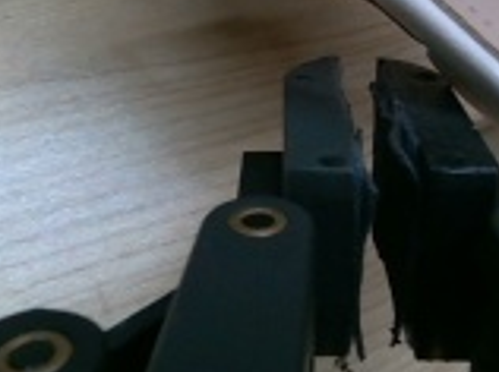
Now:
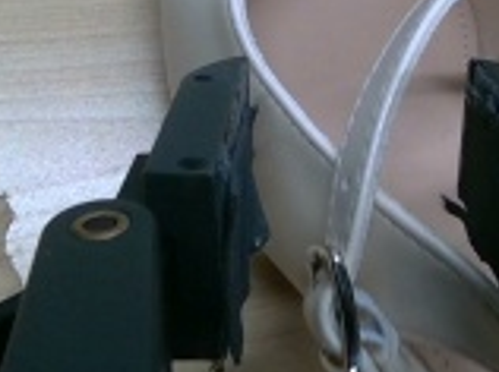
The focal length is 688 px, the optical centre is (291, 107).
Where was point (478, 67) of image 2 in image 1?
out of view
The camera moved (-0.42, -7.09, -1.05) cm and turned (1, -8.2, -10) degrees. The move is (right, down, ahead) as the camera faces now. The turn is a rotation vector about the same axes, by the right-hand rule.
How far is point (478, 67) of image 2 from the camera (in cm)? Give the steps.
Match in image 1: out of view, so can't triangulate
Depth by eye ≈ 10.5 cm
